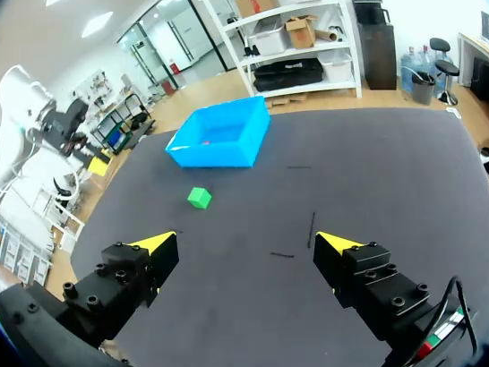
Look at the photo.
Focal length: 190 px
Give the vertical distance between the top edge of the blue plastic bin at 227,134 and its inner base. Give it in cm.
Approximately 7.1 cm.
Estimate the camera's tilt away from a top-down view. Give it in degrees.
Approximately 44°.
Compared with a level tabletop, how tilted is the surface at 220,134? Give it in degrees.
Approximately 4°.
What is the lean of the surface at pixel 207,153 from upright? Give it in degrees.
Approximately 3°.
